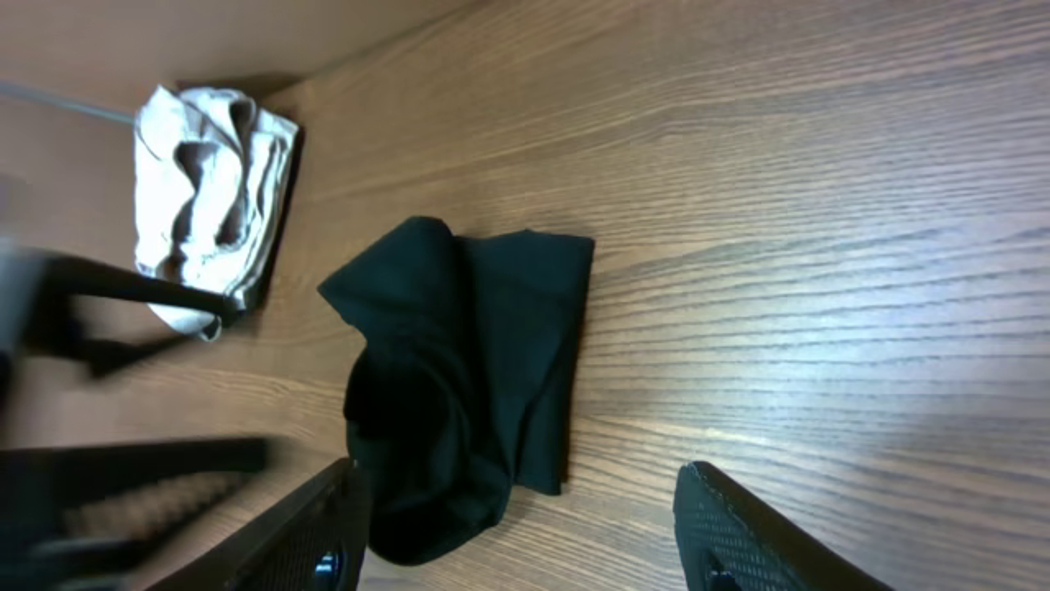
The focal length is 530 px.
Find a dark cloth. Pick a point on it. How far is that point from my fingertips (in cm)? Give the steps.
Where the fingertips would meet: at (518, 489), depth: about 9.5 cm
Dark cloth: at (461, 306), depth: about 39.7 cm
Ahead = object depth - fingertip depth = 39.7 - 9.5 = 30.2 cm
Right of the fingertips: about -4.3 cm
Down from the fingertips: about -2.5 cm
Total distance = sqrt(ahead^2 + right^2 + down^2) = sqrt(30.2^2 + (-4.3)^2 + (-2.5)^2) = 30.6 cm
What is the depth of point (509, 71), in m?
0.476
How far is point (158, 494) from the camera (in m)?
0.175
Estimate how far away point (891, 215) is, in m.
0.296
